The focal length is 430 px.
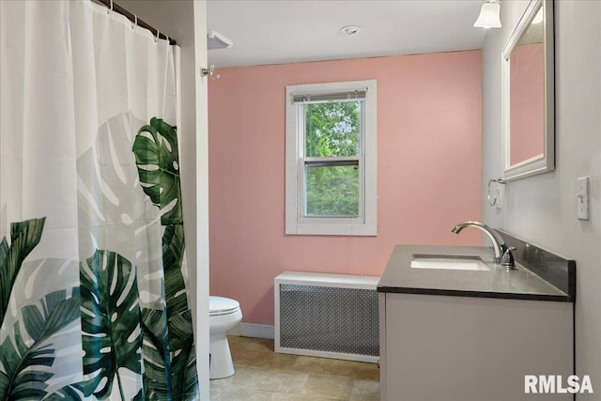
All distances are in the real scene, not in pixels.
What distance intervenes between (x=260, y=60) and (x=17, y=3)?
2.44 metres

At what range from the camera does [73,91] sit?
46.8 inches

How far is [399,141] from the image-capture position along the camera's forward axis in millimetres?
3207

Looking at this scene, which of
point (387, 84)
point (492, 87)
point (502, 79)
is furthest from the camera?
point (387, 84)

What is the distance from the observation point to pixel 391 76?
3221 millimetres

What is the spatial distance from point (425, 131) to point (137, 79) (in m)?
2.24

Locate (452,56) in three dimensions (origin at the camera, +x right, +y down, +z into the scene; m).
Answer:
(1.11, -1.05, 3.11)

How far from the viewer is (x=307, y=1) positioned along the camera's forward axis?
7.81ft

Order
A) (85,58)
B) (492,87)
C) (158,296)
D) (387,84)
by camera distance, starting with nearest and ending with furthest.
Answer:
(85,58) < (158,296) < (492,87) < (387,84)

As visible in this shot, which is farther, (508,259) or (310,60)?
(310,60)

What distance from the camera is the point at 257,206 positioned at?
11.4ft

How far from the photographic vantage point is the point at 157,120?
1.60 m

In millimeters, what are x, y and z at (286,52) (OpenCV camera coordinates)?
(-102, -1107, 3174)

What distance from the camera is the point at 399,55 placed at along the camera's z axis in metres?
3.21

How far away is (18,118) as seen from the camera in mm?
1039

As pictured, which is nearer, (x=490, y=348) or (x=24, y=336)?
(x=24, y=336)

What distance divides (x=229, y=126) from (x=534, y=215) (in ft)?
8.20

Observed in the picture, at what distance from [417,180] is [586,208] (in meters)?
2.07

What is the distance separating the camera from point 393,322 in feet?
4.26

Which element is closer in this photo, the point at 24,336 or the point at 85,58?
the point at 24,336

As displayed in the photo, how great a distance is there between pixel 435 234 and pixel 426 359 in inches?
78.6

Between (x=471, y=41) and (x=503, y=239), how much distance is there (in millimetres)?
1575

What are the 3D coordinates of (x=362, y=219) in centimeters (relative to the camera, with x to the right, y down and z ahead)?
(48, 15, 329)
